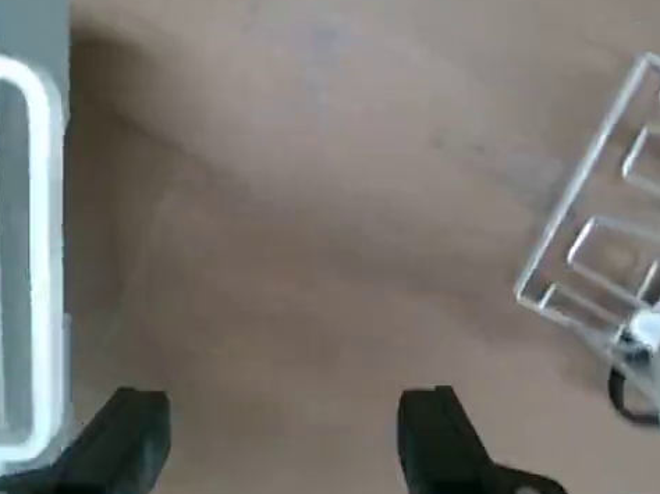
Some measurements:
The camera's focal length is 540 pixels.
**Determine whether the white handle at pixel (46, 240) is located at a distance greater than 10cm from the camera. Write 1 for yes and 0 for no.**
1

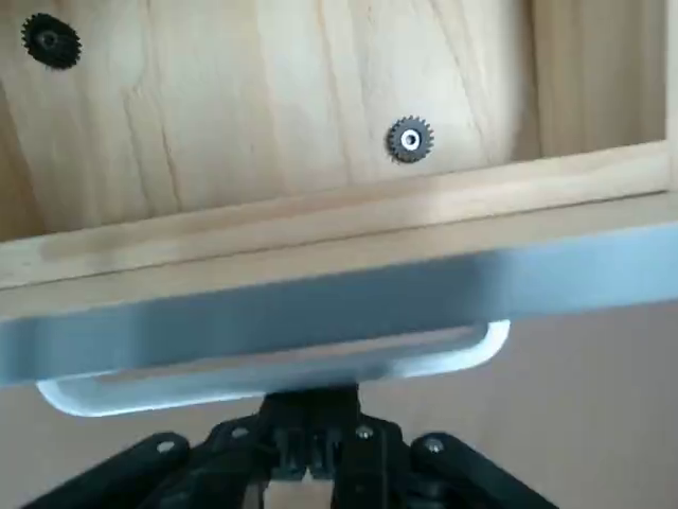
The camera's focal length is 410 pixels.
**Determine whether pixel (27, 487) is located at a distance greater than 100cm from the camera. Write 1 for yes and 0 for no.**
0

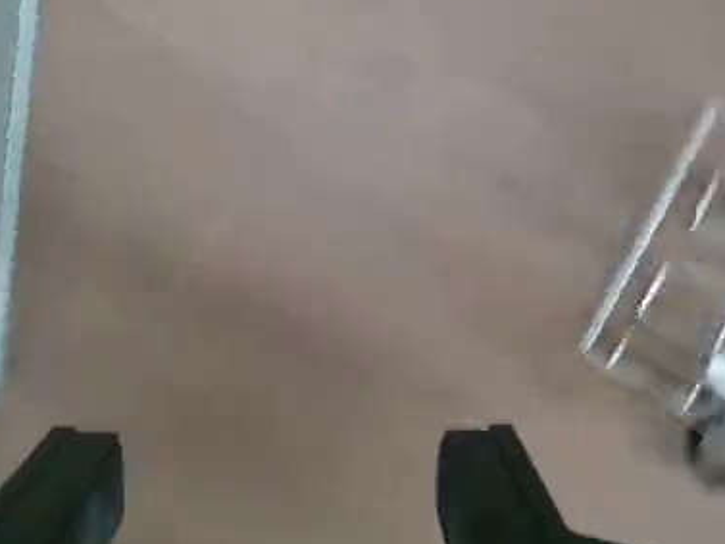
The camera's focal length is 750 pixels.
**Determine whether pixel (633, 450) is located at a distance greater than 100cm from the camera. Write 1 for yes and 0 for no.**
0

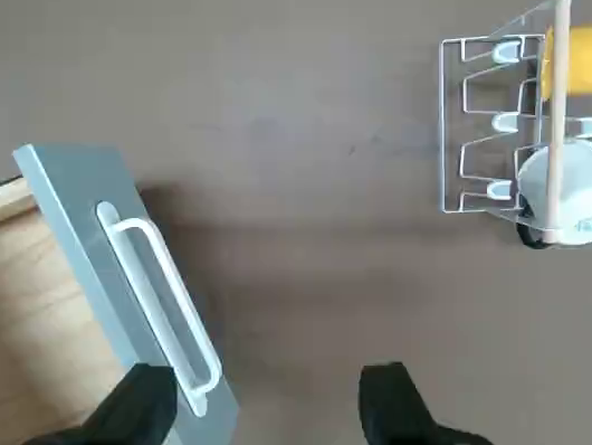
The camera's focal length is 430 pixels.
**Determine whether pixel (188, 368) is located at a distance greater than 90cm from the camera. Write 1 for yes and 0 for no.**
0

